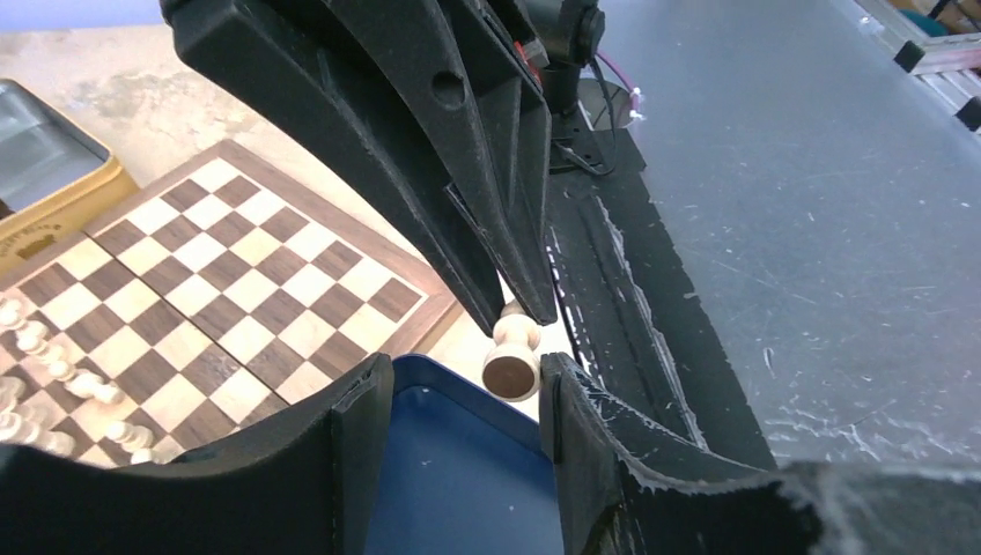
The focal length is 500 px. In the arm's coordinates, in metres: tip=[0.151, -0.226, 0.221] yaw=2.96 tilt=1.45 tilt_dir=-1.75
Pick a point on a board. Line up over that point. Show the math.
Board: at (231, 266)
Where the gripper would land: (484, 510)
Offset right in the picture: about -0.199 m
Offset up in the picture: about 0.168 m
Picture right, in the arm's axes = (cos(yaw), sin(yaw)) = (cos(2.96), sin(2.96)) = (-0.984, 0.181)
Picture up, in the arm's axes = (-sin(yaw), cos(yaw)) = (-0.181, -0.984)
Move = offset right * picture right + offset up * picture up = -0.199 * (-0.984, 0.181) + 0.168 * (-0.181, -0.984) = (0.165, -0.201) m
Goal = tip + move = (0.151, -0.226) + (0.165, -0.201) = (0.316, -0.427) m
Length of the move = sqrt(0.165^2 + (-0.201)^2) = 0.260 m
Lined up before the move (within 0.02 m)? 0.260 >= 0.02, so no
